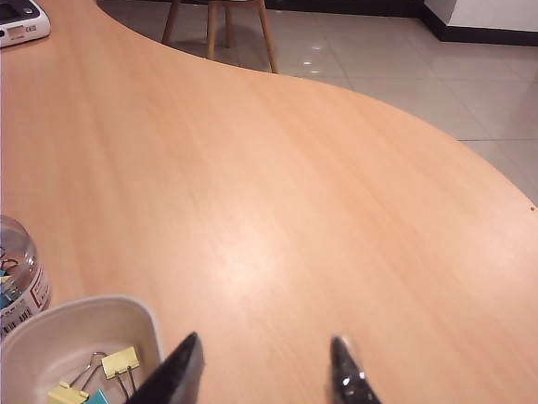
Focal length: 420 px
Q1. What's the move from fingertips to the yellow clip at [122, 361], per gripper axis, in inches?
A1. 5.5 in to the left, 8.8 in down, 5.9 in forward

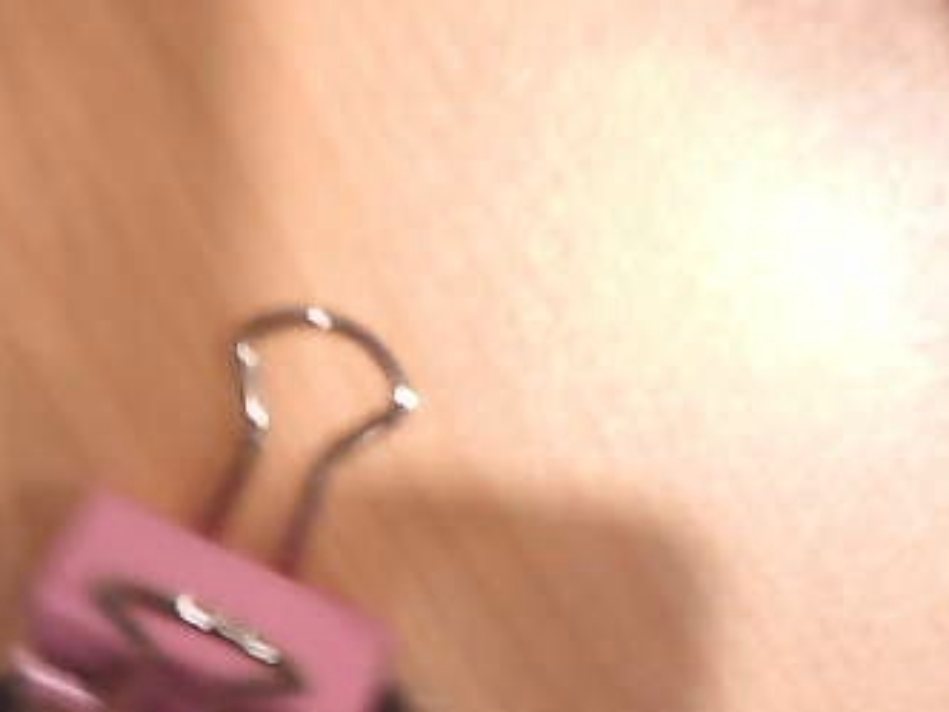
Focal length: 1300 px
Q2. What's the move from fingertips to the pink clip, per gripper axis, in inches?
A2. 0.0 in to the left, 0.4 in up, 0.0 in back

